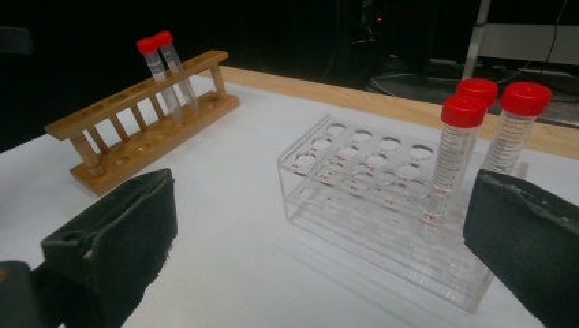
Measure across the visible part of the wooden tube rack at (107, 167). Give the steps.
Actual size ≈ 21.5 cm
Edges: (80, 157), (224, 90)
Apparent size = √((224 - 80)² + (157 - 90)²) = 159 px
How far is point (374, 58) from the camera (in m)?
1.89
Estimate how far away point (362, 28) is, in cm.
181.3
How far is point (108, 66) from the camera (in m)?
1.06
